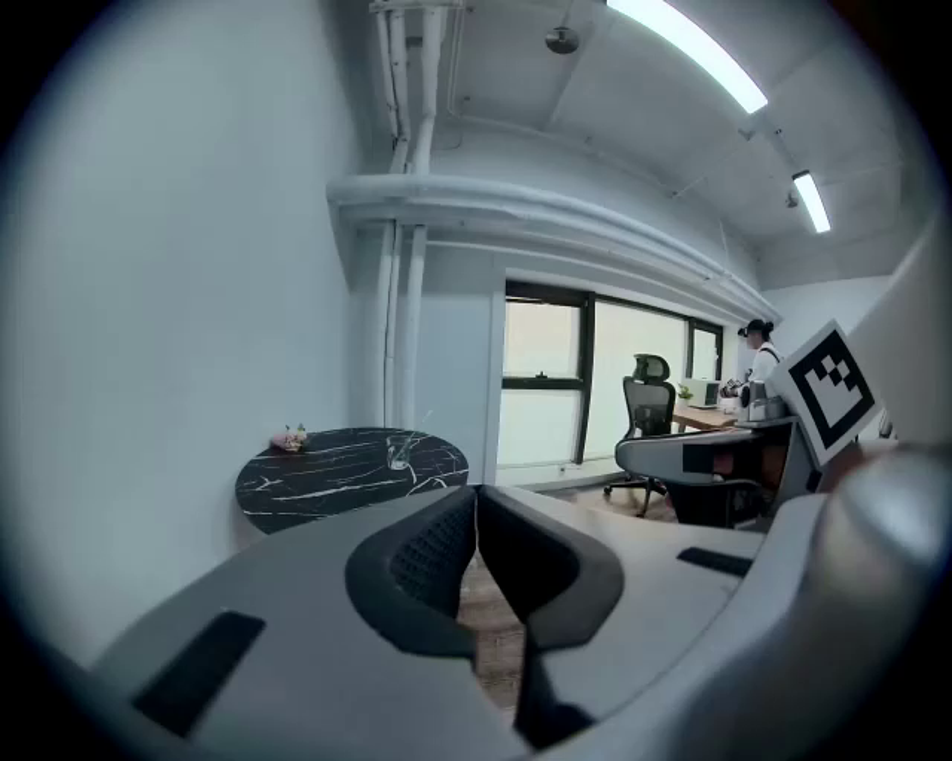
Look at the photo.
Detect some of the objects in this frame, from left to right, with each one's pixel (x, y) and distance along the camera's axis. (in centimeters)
1. pink plush toy: [289, 440]; 76.1 cm
2. clear glass cup: [393, 457]; 72.1 cm
3. black office chair: [650, 400]; 143.2 cm

